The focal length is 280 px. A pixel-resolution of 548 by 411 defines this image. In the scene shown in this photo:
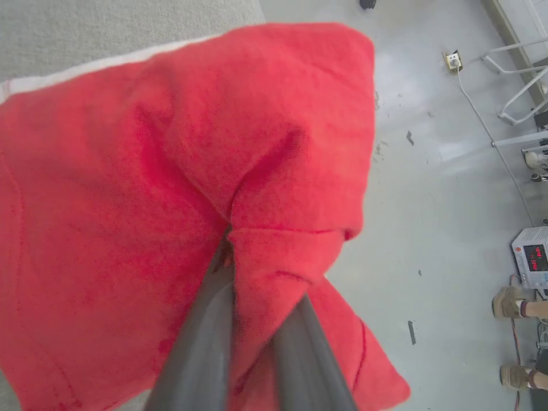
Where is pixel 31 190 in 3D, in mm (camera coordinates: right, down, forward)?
(-100, -6, 104)

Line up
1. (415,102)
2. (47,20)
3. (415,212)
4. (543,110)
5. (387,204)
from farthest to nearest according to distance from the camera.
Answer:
(543,110), (415,102), (415,212), (387,204), (47,20)

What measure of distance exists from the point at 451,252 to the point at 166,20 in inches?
55.59

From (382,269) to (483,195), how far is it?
1005 millimetres

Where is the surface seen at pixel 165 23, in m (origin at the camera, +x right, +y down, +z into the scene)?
(-0.076, -0.130, 0.190)

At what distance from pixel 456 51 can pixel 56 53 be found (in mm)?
2089

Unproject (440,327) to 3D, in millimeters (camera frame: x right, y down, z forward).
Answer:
(625, 458, 1129)

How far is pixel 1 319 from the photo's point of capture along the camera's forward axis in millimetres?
97

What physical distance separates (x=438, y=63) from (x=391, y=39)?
40.5 centimetres

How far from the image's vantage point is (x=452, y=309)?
1211 mm

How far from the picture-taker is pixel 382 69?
3.887 feet

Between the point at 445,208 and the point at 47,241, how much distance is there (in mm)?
1483

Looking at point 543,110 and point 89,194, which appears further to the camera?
point 543,110

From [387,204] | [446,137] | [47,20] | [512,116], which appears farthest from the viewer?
[512,116]

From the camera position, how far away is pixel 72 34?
0.475ft

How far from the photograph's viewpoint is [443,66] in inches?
61.13

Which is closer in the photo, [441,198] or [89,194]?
[89,194]

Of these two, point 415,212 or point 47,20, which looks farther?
point 415,212

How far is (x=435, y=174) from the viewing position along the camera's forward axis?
1320 millimetres

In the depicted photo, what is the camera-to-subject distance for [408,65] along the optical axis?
132.1cm

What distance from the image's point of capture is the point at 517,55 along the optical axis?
240.7 centimetres

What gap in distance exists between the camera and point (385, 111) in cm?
116.3

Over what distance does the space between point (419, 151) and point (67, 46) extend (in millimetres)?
1352
